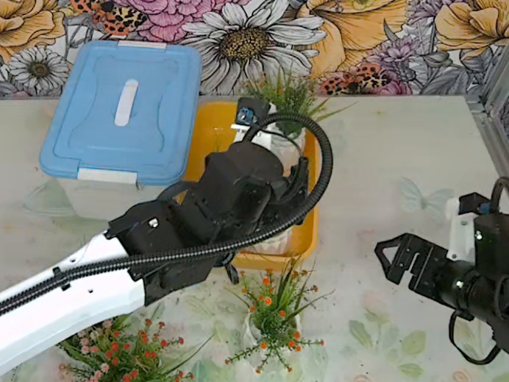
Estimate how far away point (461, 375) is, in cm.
86.0
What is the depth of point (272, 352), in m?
0.786
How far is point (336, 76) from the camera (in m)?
1.251
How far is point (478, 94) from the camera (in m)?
1.284
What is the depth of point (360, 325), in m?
0.915
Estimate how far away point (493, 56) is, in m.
1.201
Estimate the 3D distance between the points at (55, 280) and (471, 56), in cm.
106.3
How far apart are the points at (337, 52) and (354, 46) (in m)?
0.035
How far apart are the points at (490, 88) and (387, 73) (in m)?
0.232
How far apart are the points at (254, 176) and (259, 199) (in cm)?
2.9
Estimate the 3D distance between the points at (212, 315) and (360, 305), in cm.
25.0
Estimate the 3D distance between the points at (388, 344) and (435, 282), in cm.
24.6
